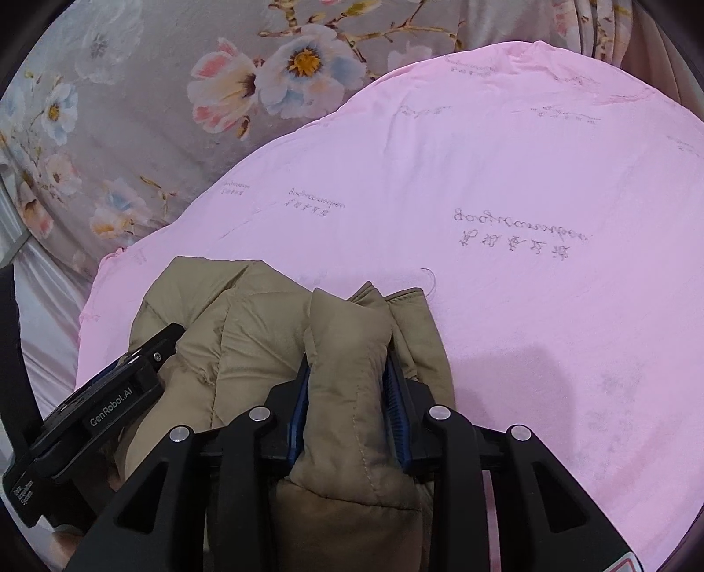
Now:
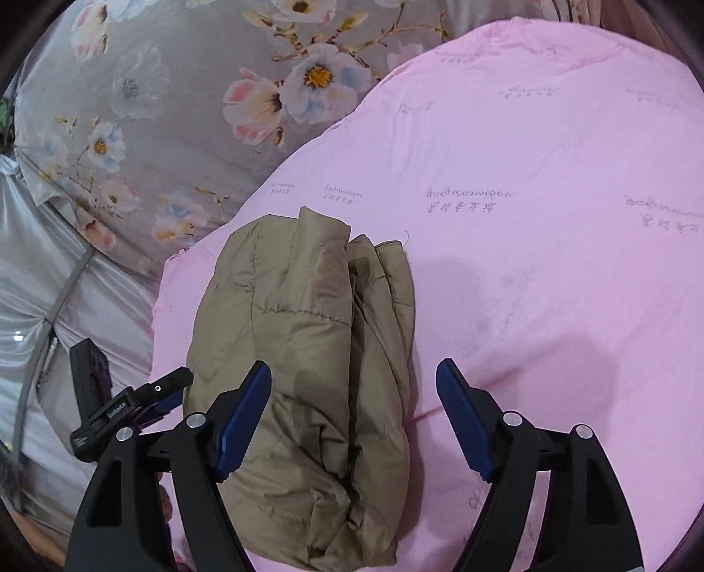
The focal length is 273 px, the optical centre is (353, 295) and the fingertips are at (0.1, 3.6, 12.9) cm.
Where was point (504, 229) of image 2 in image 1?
[586, 289]
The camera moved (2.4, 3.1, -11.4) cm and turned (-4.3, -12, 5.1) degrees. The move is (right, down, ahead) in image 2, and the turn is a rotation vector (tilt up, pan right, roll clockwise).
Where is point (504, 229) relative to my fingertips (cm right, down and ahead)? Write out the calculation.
Match in image 1: (586, 289)
Lens distortion: too large to triangulate
Estimated depth: about 19.2 cm
Right of the camera: about 12.2 cm
Down from the camera: about -5.3 cm
Offset = (right, down, depth) - fingertips = (12.2, -5.3, 19.2) - (0.1, 3.6, 12.9) = (12.1, -8.9, 6.3) cm
Is that point where the fingertips would close? no
